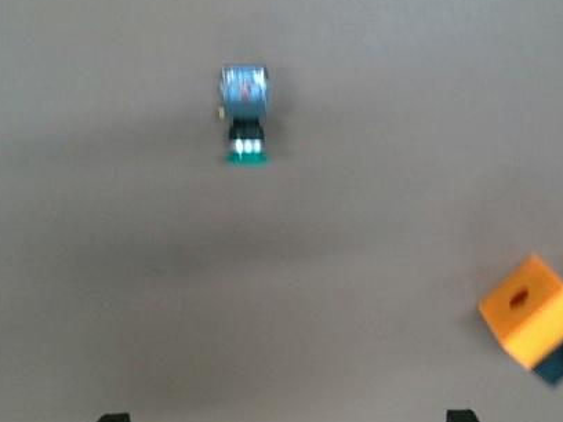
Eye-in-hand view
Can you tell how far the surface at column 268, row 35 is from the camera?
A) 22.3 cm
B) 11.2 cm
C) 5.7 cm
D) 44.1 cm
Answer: D)
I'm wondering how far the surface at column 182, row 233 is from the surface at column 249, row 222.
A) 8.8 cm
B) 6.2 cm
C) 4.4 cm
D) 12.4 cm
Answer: B)
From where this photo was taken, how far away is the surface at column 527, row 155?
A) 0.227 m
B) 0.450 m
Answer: B)
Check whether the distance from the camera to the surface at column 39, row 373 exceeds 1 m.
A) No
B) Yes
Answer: A)
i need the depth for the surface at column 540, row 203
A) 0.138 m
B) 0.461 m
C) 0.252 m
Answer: B)
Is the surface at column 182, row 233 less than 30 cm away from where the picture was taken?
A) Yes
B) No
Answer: B)
